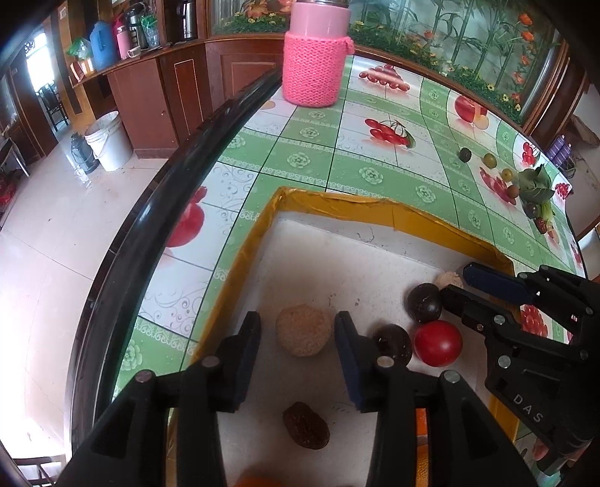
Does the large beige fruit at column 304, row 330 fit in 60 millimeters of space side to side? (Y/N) Y
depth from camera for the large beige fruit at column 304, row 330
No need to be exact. 11 centimeters
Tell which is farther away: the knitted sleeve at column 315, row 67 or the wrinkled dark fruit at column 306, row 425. the knitted sleeve
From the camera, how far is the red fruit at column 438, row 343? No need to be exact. 11 centimeters
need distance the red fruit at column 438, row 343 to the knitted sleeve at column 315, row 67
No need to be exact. 29 centimeters
